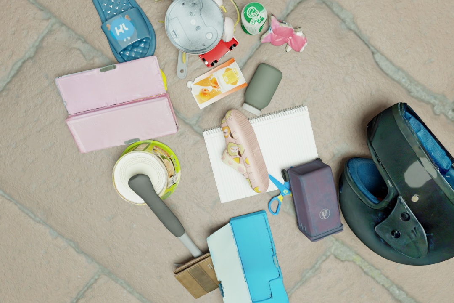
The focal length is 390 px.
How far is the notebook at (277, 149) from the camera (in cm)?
89.5
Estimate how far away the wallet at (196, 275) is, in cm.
89.5
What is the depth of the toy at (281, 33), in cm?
85.1
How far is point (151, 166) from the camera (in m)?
0.80
